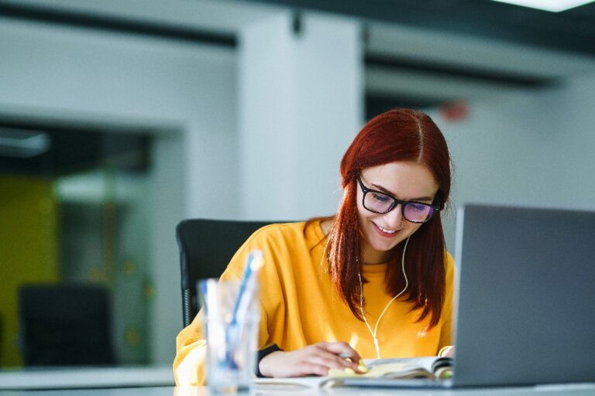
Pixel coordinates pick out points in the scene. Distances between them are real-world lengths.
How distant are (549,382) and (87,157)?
5.54m

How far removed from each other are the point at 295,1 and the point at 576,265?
2830 mm

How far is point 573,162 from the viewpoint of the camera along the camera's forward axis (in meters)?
6.44

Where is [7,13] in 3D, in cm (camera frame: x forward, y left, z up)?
(486, 178, 113)

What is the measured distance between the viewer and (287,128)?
15.8ft

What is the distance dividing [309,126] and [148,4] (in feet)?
3.96

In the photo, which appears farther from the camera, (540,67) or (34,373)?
(540,67)

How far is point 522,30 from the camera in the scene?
4387mm

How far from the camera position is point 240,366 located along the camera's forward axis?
113cm

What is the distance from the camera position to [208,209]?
557 centimetres

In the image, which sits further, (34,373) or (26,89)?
(26,89)

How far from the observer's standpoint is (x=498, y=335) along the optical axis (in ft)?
3.80

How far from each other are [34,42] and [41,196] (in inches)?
74.9

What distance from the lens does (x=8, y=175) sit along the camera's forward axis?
6715 millimetres

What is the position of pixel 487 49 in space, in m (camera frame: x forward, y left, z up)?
(5.85, -1.40, 1.10)

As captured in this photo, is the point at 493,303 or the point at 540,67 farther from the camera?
the point at 540,67

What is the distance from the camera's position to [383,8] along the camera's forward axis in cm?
393

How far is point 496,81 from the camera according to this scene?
21.6ft

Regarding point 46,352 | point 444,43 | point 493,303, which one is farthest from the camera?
point 444,43

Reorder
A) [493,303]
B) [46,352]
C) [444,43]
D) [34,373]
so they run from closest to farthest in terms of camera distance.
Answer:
[493,303]
[34,373]
[46,352]
[444,43]

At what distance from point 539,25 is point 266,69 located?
1659 millimetres

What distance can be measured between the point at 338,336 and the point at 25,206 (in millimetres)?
5366

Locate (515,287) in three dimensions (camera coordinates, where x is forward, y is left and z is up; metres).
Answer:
(1.17, -0.32, -0.13)
